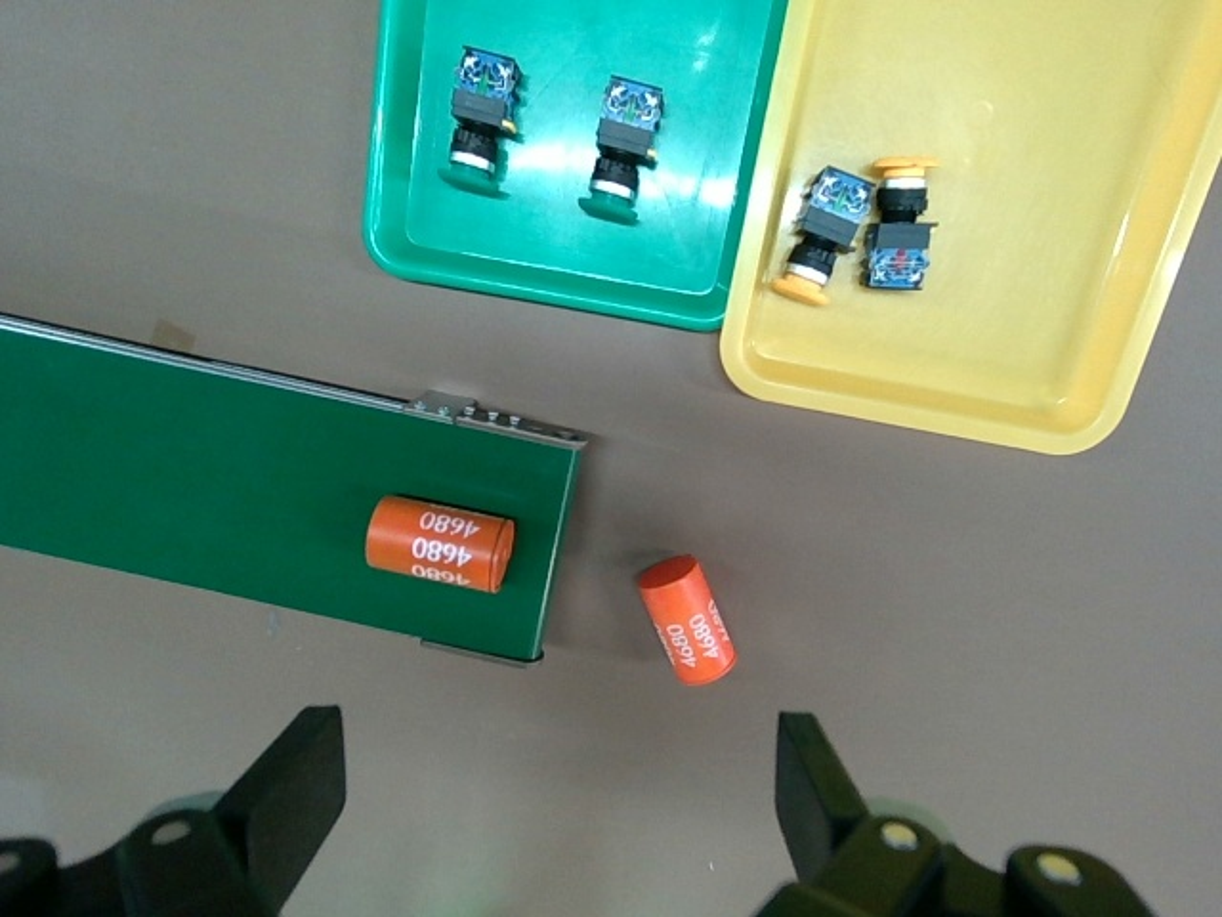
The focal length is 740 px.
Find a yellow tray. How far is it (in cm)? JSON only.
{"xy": [1066, 115], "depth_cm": 45.2}
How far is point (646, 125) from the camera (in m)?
0.443
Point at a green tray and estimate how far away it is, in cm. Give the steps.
Pixel: (527, 243)
Opposite edges: (372, 100), (752, 167)
Span in the image = √((752 − 372)² + (167 − 100)²) = 386 px
Real span ≈ 24.1 cm
Depth = focal length × real span ÷ span in the image = 740 × 24.1 ÷ 386 = 46.2 cm
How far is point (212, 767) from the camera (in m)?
0.618
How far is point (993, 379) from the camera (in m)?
0.497
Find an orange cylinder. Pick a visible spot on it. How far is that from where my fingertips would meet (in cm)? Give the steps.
Where the fingertips would meet: pixel (567, 730), depth ≈ 16.4 cm
Orange cylinder: pixel (417, 539), depth ≈ 45.0 cm
Forward = object depth − fingertip depth = 45.0 − 16.4 = 28.6 cm
Right of the fingertips ≈ -11.0 cm
Down from the fingertips ≈ -1.2 cm
Total distance = √(forward² + right² + down²) = √(28.6² + (-11.0)² + (-1.2)²) = 30.7 cm
